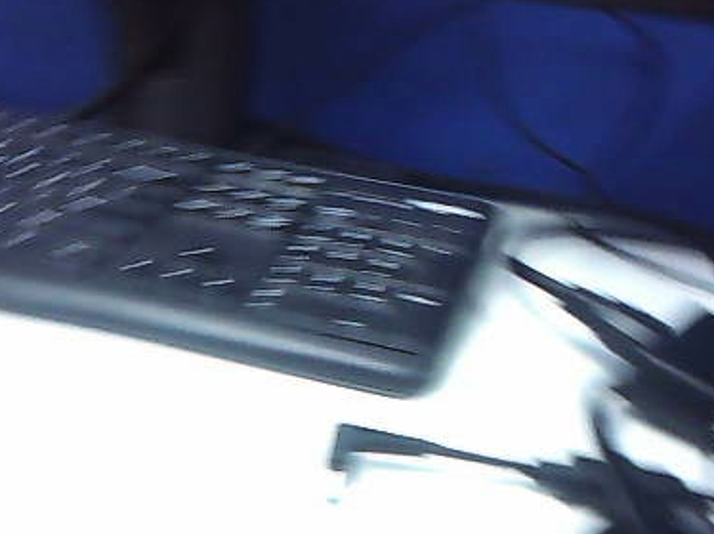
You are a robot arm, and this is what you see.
### Between the spot at pixel (422, 309) and the spot at pixel (669, 264), which is at greater depth?
That's the spot at pixel (669, 264).

### How far away from the viewer does the spot at pixel (489, 475) sit? Roughly is fine.
The spot at pixel (489, 475) sits about 29 cm away.

### Taking depth into account, what's the distance between the spot at pixel (88, 344) and the spot at pixel (302, 246)? Roughly is fine.
The distance is about 10 cm.

### How far off is the spot at pixel (655, 298) from whoever took this picture? Roughly is fine.
Around 44 cm.

### What distance separates the spot at pixel (302, 246) from the camera? Roughly is fine.
Depth: 39 cm.

### What is the depth value of the spot at pixel (125, 304)? Roughly is fine.
Looks like 35 cm.

### If you stretched a string from the spot at pixel (669, 264) straight to the spot at pixel (422, 309), how long would it be? Roughly is fine.
It's about 19 cm.

### Give me the range from the camera to the spot at pixel (88, 344). Roughly is fine.
Roughly 35 cm.

